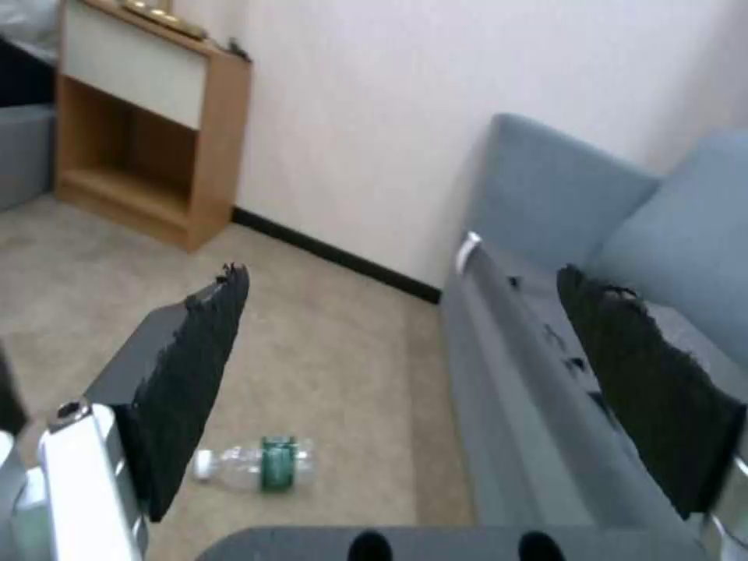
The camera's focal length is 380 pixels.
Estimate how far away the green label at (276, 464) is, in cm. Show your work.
Real size ≈ 5.0 cm
Opposite edges: (262, 464), (295, 464)
Size in pixels = 295 - 262 = 33 px
Distance from the camera = focal length * real size / size in pixels = 380 * 5.0 / 33 = 57.6 cm
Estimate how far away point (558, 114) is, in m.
1.268
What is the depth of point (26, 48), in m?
0.964
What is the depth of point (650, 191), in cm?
114.2
